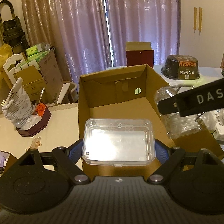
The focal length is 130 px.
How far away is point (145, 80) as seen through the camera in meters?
0.405

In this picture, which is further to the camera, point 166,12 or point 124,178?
point 166,12

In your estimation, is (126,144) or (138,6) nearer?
(126,144)

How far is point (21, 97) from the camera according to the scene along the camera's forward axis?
2.506ft

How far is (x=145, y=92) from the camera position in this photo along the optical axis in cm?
44.4

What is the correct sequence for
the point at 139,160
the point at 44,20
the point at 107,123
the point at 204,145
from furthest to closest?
the point at 44,20, the point at 204,145, the point at 107,123, the point at 139,160

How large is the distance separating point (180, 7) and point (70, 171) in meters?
1.601

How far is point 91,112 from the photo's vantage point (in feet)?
1.395

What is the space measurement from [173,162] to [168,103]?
0.209 feet

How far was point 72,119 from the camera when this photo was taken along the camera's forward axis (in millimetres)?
809

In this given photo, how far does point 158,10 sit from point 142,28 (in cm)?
30.2

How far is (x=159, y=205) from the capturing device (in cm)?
4.0

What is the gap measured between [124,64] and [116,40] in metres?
0.327

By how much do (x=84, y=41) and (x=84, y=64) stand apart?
30.0 centimetres

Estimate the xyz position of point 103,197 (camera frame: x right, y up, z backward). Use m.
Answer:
(-0.005, -0.038, -0.048)

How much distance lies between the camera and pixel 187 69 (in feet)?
1.611

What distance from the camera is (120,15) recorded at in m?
1.113

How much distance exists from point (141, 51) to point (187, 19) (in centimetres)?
102.6

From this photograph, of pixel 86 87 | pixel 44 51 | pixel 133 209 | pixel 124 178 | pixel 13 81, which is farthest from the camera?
pixel 44 51

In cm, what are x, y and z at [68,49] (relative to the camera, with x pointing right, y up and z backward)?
(-53.6, 75.5, -137.7)

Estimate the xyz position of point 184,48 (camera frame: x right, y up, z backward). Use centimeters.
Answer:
(78.4, 69.1, -111.0)

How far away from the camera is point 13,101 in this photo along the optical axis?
2.327 feet

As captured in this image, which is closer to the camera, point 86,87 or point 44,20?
point 86,87
